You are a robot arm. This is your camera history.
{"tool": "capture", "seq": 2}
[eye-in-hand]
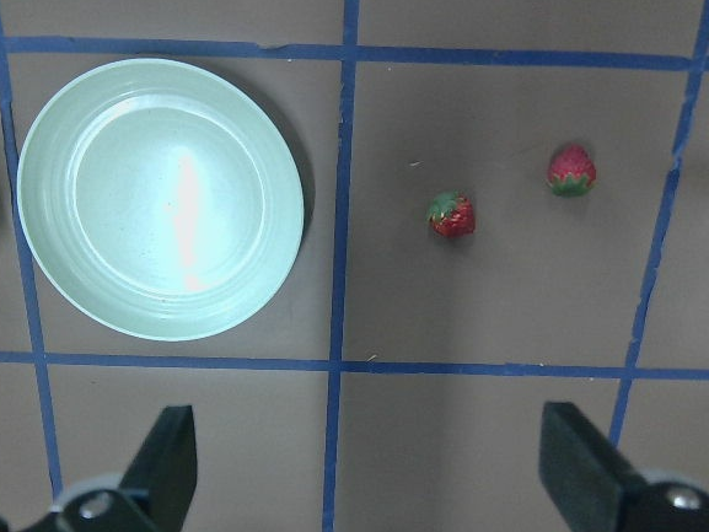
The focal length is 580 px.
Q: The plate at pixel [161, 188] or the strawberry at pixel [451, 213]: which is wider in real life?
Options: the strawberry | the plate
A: the plate
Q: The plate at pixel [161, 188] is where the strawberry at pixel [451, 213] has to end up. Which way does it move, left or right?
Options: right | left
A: left
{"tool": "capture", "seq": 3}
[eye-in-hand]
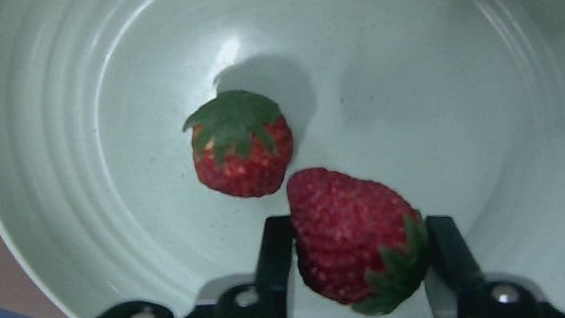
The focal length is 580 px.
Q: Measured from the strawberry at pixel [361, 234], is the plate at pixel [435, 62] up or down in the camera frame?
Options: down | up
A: up
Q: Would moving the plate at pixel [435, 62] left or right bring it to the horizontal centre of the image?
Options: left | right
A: left
